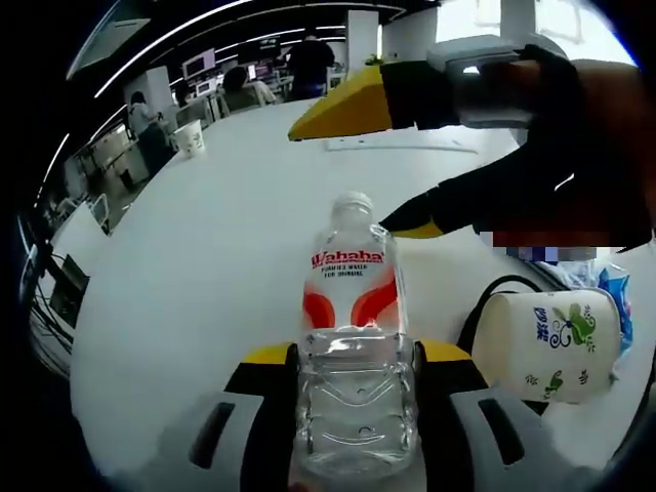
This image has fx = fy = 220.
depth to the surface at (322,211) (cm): 22
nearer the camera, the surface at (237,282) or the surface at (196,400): surface at (196,400)
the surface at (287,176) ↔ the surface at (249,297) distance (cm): 18
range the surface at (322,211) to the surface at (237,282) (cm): 11
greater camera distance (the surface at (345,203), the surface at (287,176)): surface at (287,176)
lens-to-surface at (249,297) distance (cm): 15
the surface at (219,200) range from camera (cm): 25
